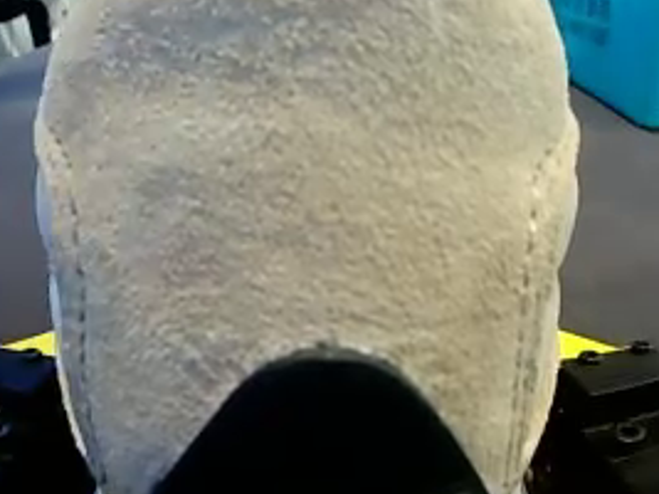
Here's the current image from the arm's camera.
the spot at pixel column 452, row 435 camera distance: 5.7 cm
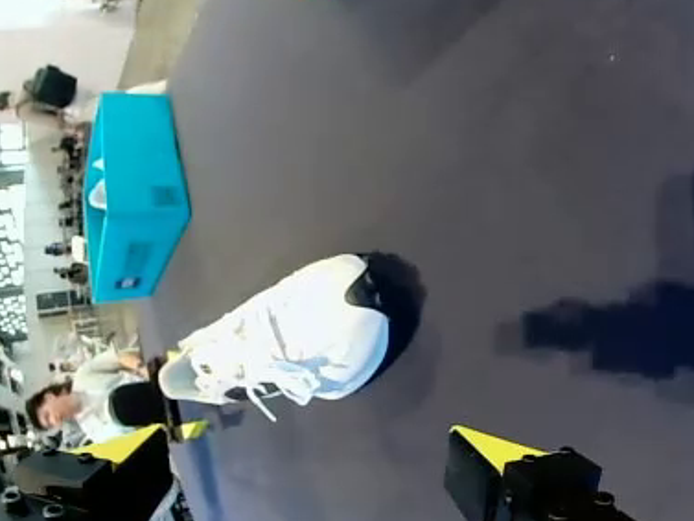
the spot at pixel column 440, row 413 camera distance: 26.3 cm
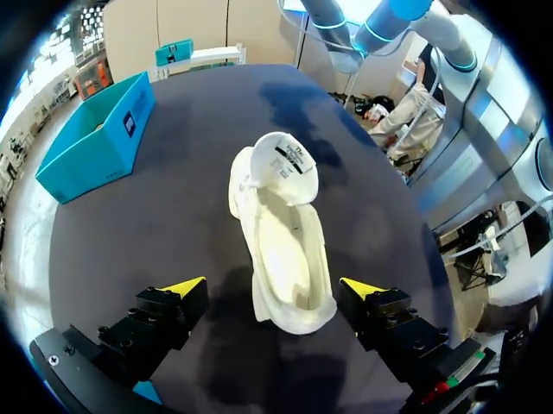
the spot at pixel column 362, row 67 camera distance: 164.8 cm
